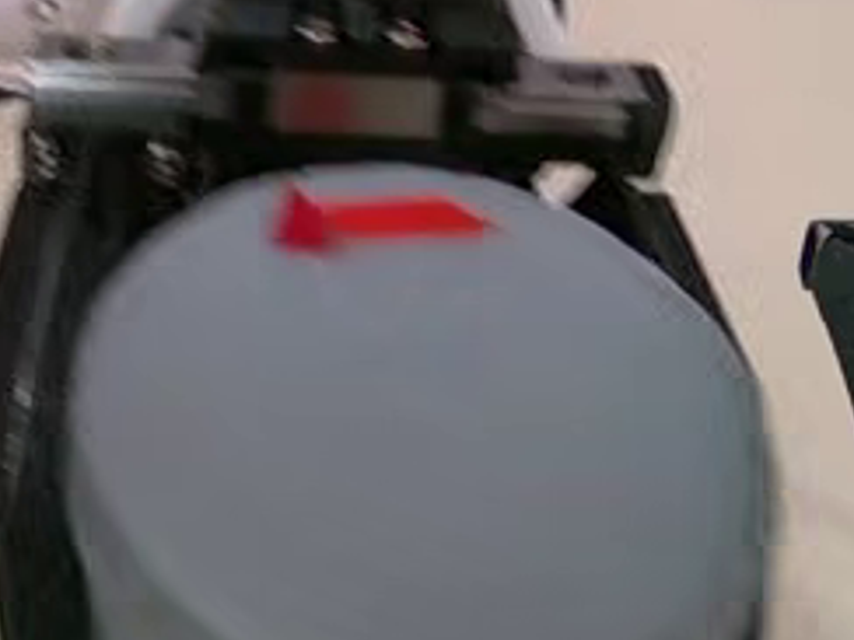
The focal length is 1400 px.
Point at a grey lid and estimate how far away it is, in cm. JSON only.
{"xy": [425, 477], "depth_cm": 8.6}
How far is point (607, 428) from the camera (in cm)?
9.2
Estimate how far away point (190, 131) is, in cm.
15.7
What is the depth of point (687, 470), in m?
0.09
